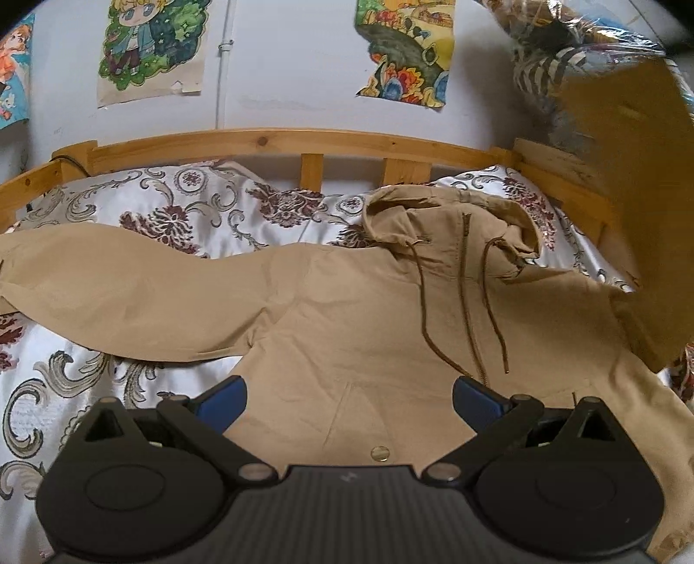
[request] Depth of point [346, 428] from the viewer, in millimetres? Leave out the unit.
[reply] 270
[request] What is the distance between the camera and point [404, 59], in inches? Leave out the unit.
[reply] 23.5
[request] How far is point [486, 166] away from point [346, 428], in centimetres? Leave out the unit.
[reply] 75.1
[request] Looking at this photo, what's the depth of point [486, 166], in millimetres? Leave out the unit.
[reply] 735
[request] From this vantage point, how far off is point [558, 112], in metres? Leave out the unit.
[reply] 0.509
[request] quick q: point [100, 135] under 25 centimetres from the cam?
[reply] no
